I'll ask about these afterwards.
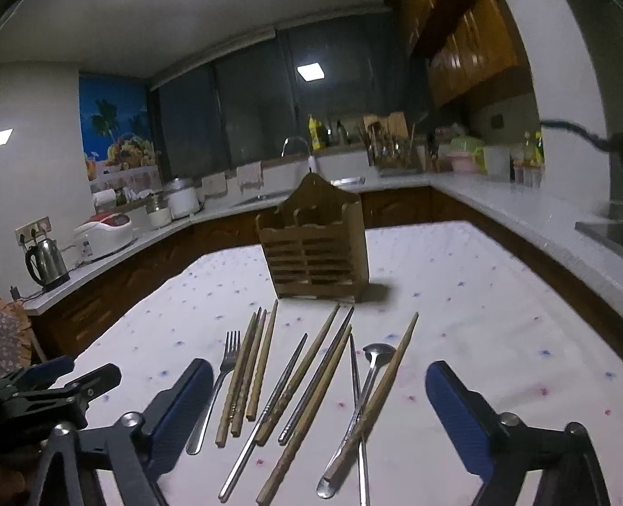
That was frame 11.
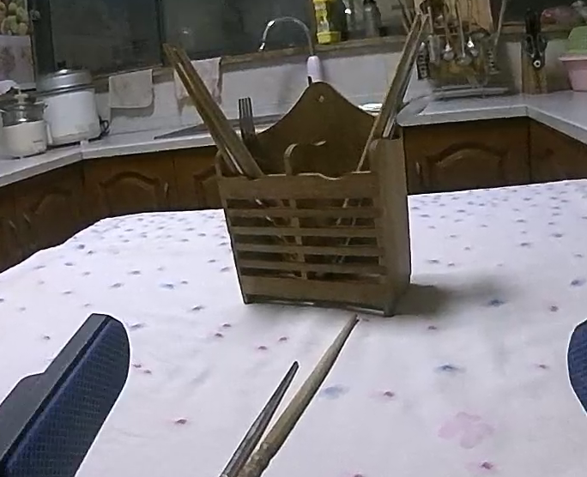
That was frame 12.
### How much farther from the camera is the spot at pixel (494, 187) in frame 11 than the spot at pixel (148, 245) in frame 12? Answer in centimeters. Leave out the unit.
16.3

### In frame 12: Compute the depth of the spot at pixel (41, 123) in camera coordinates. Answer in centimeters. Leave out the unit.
175.0

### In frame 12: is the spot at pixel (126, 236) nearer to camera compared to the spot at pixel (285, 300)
no

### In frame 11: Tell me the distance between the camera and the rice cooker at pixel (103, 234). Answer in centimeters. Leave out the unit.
107.2

